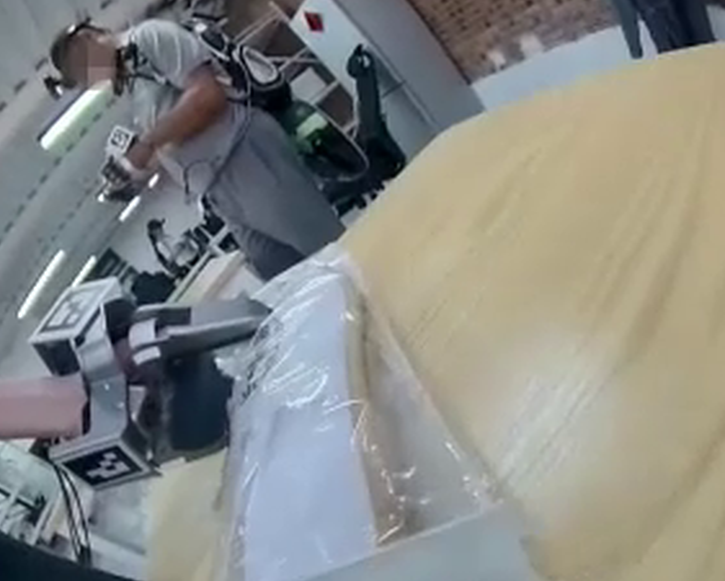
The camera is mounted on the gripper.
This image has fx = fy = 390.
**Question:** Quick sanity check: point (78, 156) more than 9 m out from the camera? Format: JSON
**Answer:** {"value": false}

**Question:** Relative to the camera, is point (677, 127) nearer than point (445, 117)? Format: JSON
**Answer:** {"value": true}

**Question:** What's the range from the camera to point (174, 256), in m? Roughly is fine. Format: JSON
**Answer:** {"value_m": 4.7}

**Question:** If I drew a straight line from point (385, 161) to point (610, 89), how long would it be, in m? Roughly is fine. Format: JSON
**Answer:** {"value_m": 2.4}

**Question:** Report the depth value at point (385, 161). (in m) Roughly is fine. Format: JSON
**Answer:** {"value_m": 2.6}

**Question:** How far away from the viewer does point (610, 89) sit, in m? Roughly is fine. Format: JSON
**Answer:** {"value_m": 0.3}

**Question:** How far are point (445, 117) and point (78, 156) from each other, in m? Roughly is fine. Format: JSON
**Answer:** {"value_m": 4.4}

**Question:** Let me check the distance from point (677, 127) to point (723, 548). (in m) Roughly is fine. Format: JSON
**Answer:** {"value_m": 0.2}

